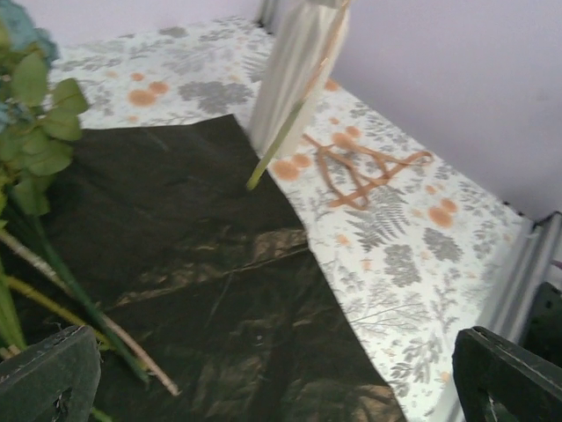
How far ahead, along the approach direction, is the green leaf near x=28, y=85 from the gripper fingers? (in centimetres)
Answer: 30.6 cm from the fingertips.
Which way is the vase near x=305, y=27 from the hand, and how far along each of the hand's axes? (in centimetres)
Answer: 3.3 cm to the right, 7.6 cm up and 39.8 cm forward, relative to the hand.
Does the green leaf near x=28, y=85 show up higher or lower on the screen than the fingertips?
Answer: In the photo, the green leaf near x=28, y=85 appears higher than the fingertips.
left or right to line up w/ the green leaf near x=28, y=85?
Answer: Easy: left.
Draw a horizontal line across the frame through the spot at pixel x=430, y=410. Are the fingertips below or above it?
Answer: In the frame, the fingertips are above the spot at pixel x=430, y=410.
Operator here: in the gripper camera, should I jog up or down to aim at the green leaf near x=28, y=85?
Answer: Up, toward the green leaf near x=28, y=85.
